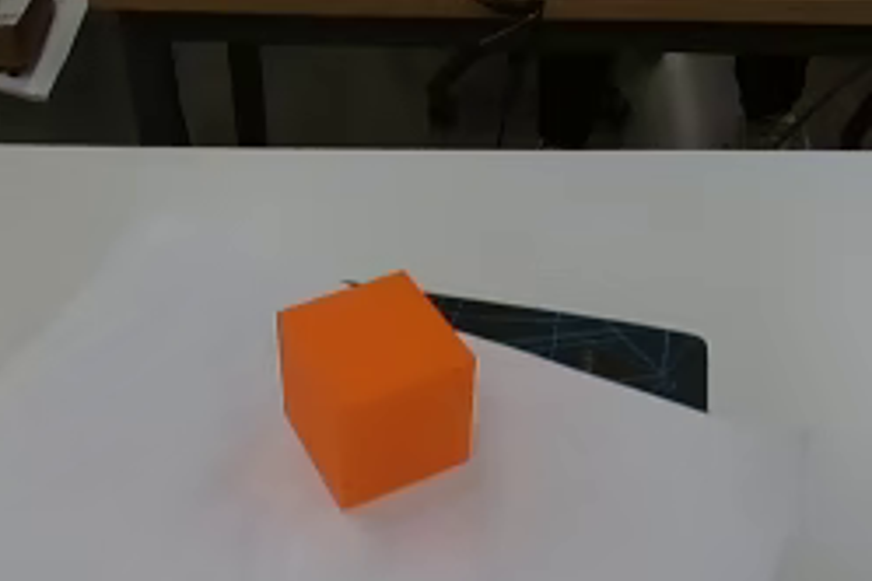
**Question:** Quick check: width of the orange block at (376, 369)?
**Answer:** The orange block at (376, 369) has a width of 6.8 cm.

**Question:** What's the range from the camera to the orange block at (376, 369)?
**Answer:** The orange block at (376, 369) lies at roughly 33.9 cm from the camera.

